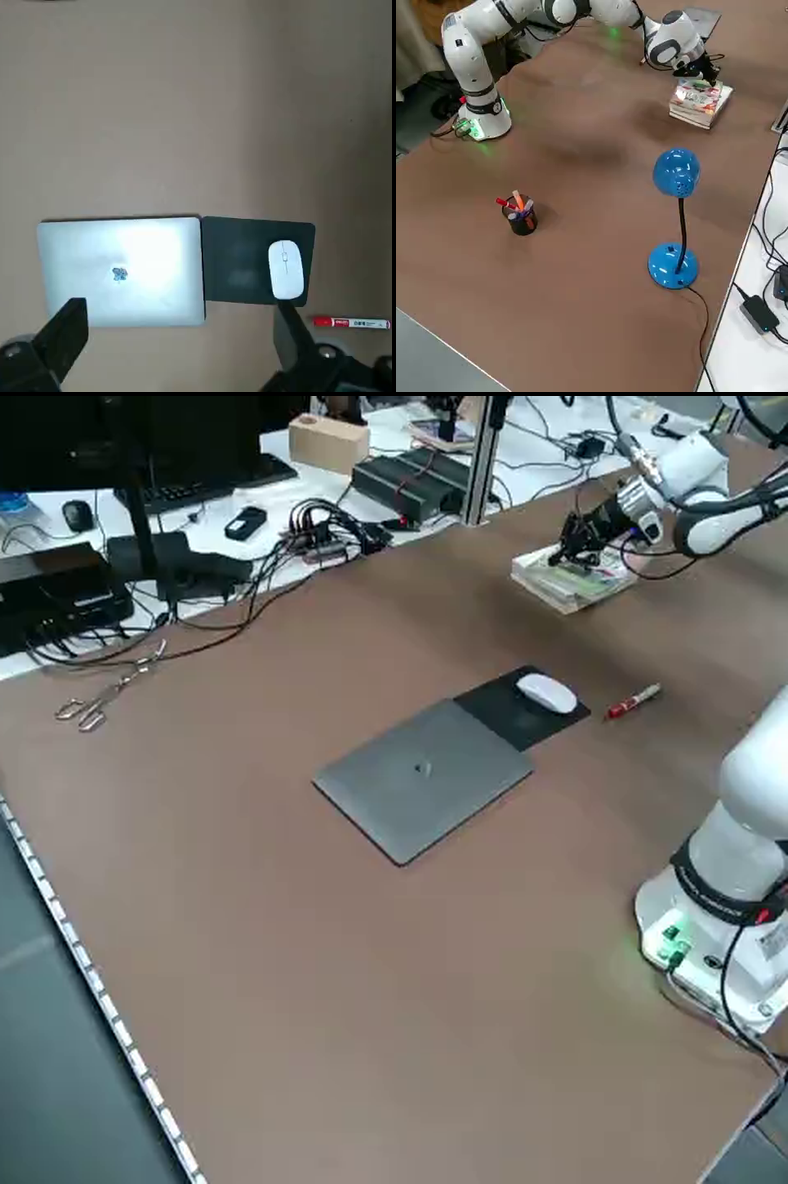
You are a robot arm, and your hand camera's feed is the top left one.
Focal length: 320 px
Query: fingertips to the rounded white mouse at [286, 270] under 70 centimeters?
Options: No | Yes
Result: Yes
